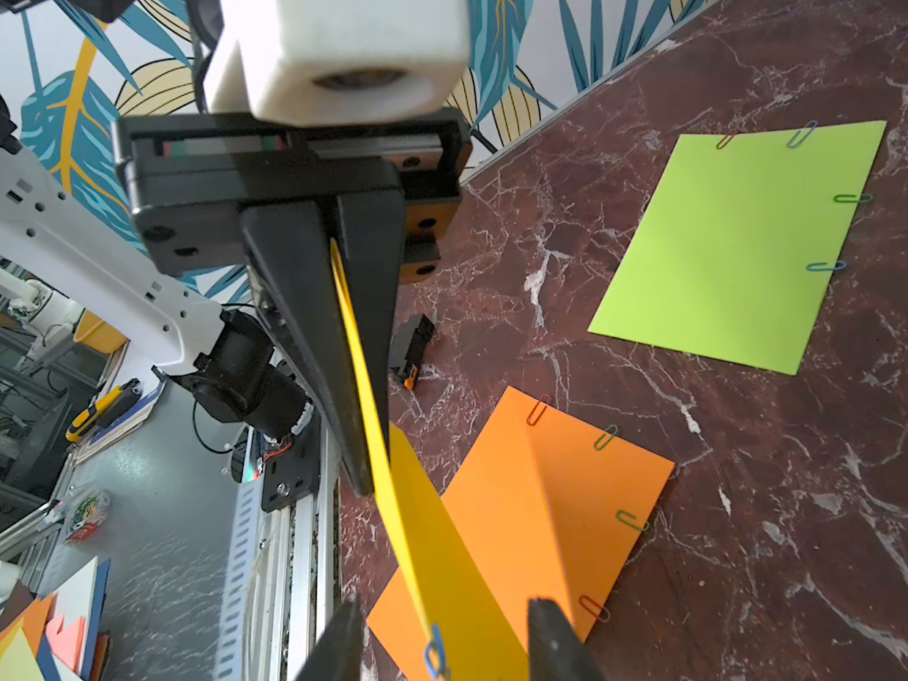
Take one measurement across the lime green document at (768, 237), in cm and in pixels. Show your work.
Real span ≈ 15.3 cm
Opposite edges: (653, 195), (835, 262)
Span in the image = √((835 − 653)² + (262 − 195)²) = 194 px
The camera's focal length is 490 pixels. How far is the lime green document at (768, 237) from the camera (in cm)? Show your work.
Depth = focal length × real span / span in the image = 490 × 15.3 / 194 = 38.6 cm
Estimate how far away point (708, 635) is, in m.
0.269
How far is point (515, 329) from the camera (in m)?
0.465
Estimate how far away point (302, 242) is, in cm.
13.3
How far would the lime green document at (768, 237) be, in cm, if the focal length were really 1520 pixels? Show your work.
Depth = focal length × real span / span in the image = 1520 × 15.3 / 194 = 119.9 cm
